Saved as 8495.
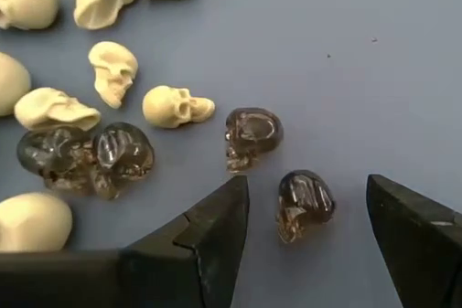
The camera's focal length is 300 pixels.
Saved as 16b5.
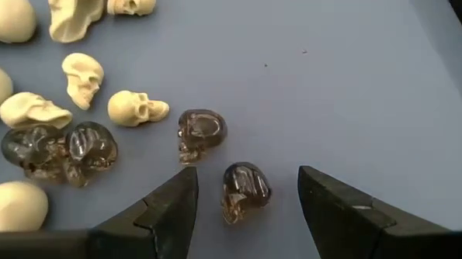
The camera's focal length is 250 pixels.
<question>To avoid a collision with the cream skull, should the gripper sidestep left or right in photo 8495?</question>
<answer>Right.</answer>
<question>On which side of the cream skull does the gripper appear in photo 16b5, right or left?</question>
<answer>Right.</answer>
